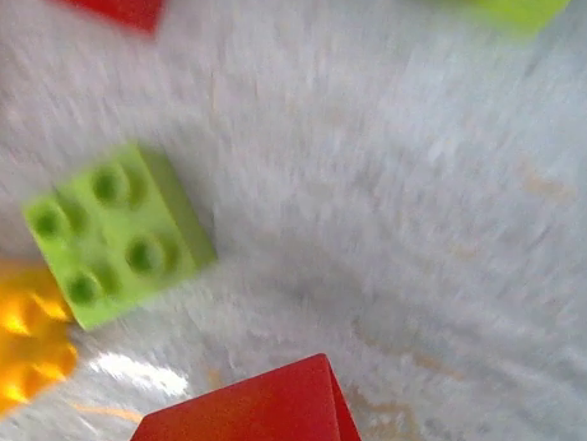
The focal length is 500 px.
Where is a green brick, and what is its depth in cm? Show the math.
Position in the image: (119, 235)
Edge pixels: (49, 268), (186, 196)
Apparent span = √((186 - 49)² + (268 - 196)²) = 155 px
Actual span ≈ 3.5 cm
Depth = focal length × actual span / apparent span = 500 × 3.5 / 155 = 11.3 cm
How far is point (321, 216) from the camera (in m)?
0.118
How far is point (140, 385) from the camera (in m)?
0.133
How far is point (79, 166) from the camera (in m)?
0.128
